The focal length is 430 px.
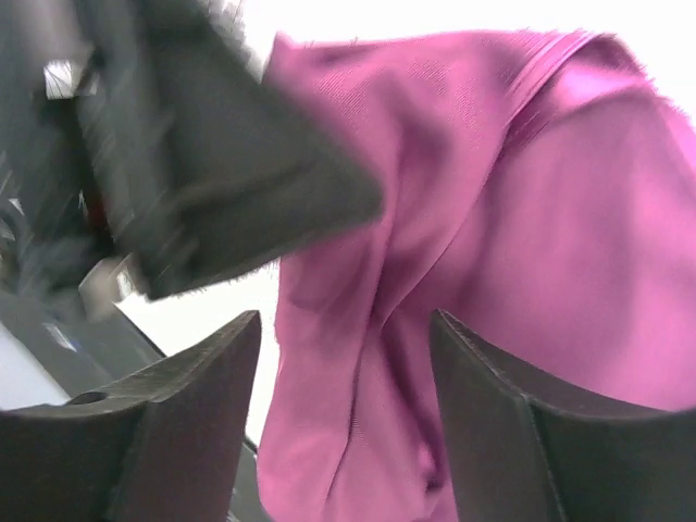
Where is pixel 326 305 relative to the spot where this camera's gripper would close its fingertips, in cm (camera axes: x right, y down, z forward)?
(-0.7, -0.3, 2.2)

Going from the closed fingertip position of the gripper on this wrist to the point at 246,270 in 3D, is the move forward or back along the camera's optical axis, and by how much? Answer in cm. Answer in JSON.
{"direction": "back", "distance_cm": 3.4}

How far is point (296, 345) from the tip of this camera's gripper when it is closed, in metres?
0.037

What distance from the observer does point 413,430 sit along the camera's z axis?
178 mm

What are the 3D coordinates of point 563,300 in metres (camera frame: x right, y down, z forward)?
(0.077, 0.013, 0.153)

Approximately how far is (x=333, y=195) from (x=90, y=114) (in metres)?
0.071

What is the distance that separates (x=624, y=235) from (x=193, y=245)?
13.5cm

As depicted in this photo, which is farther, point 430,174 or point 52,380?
point 52,380

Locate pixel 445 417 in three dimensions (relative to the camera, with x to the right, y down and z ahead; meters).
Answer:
(0.029, 0.045, 0.126)

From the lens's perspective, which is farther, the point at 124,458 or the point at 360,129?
the point at 360,129

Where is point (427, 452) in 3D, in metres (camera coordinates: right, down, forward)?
(0.033, 0.079, 0.179)

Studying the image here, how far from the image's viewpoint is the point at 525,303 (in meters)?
0.158

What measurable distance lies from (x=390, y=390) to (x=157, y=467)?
11.6cm

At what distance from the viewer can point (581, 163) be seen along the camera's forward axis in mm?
138

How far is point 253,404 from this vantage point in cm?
24.3

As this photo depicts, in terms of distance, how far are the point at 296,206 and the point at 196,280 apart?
1.52 inches

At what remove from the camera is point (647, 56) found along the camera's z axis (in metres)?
0.126

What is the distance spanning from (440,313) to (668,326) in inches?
3.05

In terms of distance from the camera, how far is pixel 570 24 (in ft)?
0.432

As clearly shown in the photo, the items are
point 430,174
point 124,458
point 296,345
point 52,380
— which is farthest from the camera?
point 52,380

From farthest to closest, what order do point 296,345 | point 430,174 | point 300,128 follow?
point 296,345 → point 430,174 → point 300,128

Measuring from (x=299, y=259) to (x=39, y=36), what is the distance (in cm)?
11.0

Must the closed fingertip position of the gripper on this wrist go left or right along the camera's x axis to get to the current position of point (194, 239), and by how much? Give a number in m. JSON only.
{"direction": "left", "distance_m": 0.038}

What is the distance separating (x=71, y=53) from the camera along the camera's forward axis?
0.250ft

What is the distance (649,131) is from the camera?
12.9cm

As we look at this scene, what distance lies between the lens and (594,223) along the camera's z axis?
0.143 metres
